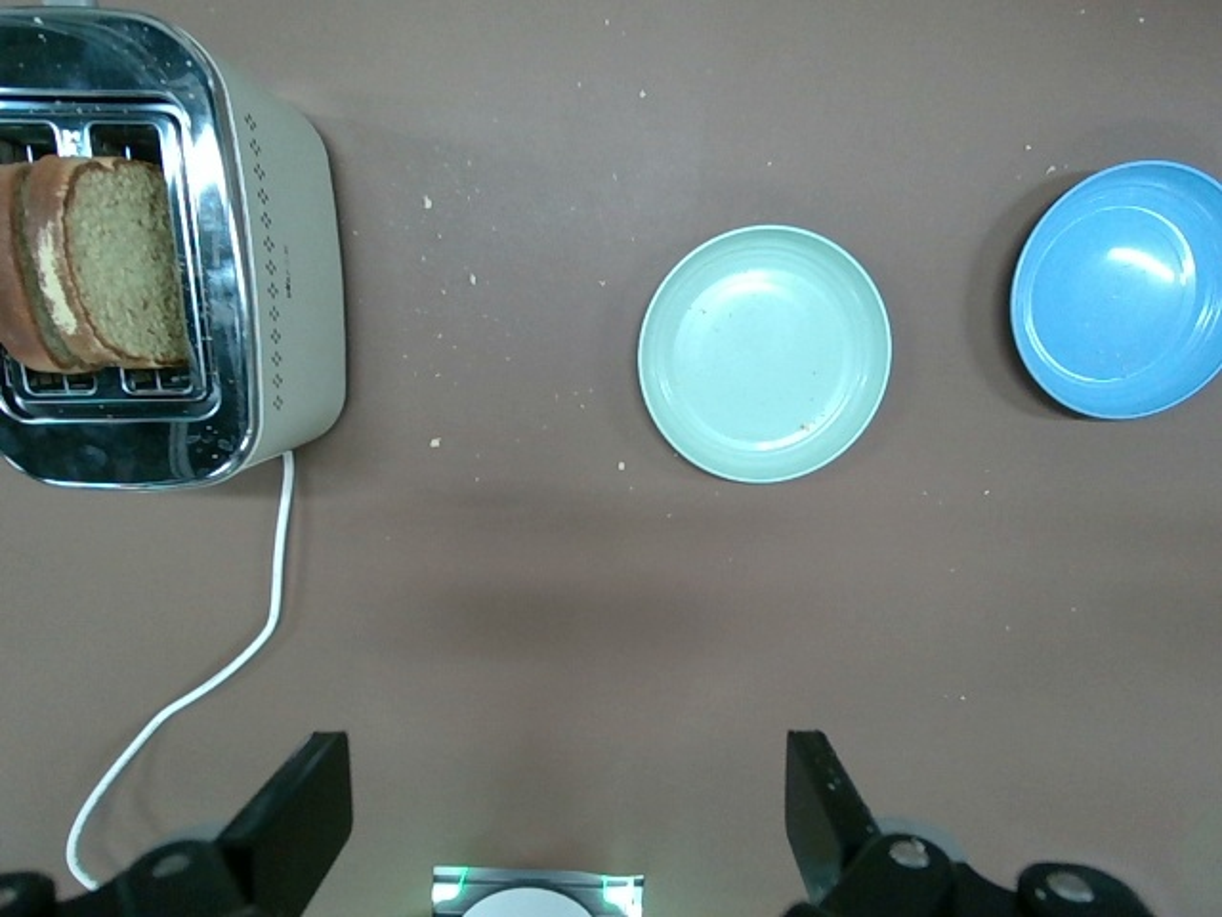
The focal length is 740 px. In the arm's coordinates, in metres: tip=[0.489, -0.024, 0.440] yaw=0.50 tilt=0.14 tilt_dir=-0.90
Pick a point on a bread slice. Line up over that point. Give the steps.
Bread slice: at (100, 237)
Spot straight below the gripper: (590, 419)
Error right in the image ~ -0.239 m
Error up in the image ~ 0.132 m
Image right, in the arm's axes = (cos(yaw), sin(yaw)) = (cos(0.50), sin(0.50)) = (0.878, 0.479)
Image up, in the arm's axes = (-sin(yaw), cos(yaw)) = (-0.479, 0.878)
Move = error right * image right + error up * image up = -0.239 * (0.878, 0.479) + 0.132 * (-0.479, 0.878) = (-0.273, 0.001) m
Goal = tip + move = (0.489, -0.024) + (-0.273, 0.001) = (0.216, -0.023) m
Length of the move = sqrt((-0.273)**2 + 0.001**2) = 0.273 m
Already lined up (within 0.02 m)? 0.273 >= 0.02, so no
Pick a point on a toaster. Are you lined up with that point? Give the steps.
Toaster: at (96, 81)
Spot straight below the gripper: (590, 419)
Error right in the image ~ -0.242 m
Error up in the image ~ 0.210 m
Image right, in the arm's axes = (cos(yaw), sin(yaw)) = (cos(0.50), sin(0.50)) = (0.878, 0.479)
Image up, in the arm's axes = (-sin(yaw), cos(yaw)) = (-0.479, 0.878)
Move = error right * image right + error up * image up = -0.242 * (0.878, 0.479) + 0.210 * (-0.479, 0.878) = (-0.313, 0.068) m
Goal = tip + move = (0.489, -0.024) + (-0.313, 0.068) = (0.176, 0.044) m
Length of the move = sqrt((-0.313)**2 + 0.068**2) = 0.320 m
Lined up (within 0.02 m)? 0.320 >= 0.02, so no
